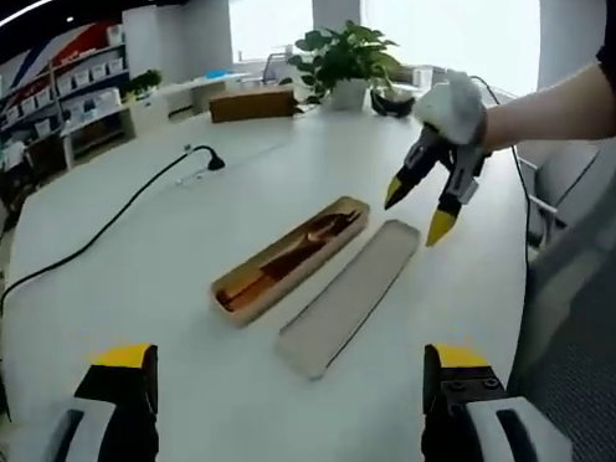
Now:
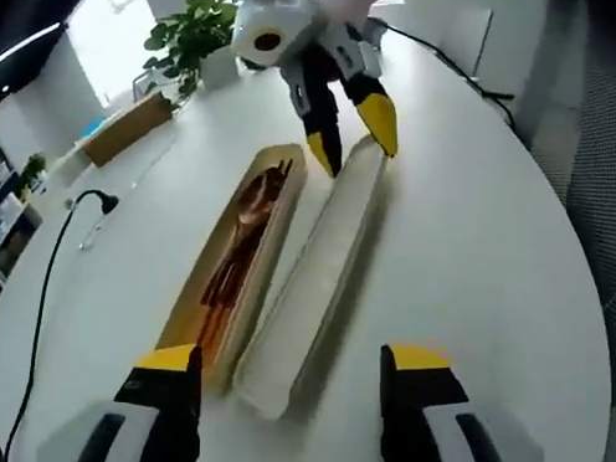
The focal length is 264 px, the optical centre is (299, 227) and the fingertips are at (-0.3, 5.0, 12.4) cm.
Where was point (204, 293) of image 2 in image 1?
[264, 265]
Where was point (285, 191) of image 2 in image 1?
[343, 233]
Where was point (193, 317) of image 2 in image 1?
[249, 274]
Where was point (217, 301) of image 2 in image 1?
[269, 273]
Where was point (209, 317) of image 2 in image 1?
[259, 279]
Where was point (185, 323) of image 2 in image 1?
[243, 277]
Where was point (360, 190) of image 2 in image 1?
[385, 259]
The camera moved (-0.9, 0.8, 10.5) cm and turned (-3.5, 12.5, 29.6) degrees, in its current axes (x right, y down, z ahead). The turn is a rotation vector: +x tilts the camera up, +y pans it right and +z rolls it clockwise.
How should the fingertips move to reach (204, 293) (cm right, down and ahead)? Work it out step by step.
Same point in image 1: (264, 265)
Lens distortion: too large to triangulate
Depth by eye ≈ 17.7 cm
Right of the camera ≈ -6.9 cm
Down from the camera ≈ 4.7 cm
Offset = (right, down, depth) - fingertips = (-6.9, 4.7, 17.7) - (-0.3, 5.0, 12.4) = (-6.6, -0.3, 5.3) cm
Between the fingers? no
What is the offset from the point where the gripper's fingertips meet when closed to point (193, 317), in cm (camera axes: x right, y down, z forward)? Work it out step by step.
Same point in image 1: (249, 274)
Lens distortion: too large to triangulate
Depth by eye ≈ 16.5 cm
Right of the camera ≈ -7.4 cm
Down from the camera ≈ 6.2 cm
Offset = (right, down, depth) - fingertips = (-7.4, 6.2, 16.5) - (-0.3, 5.0, 12.4) = (-7.1, 1.2, 4.1) cm
Between the fingers? no
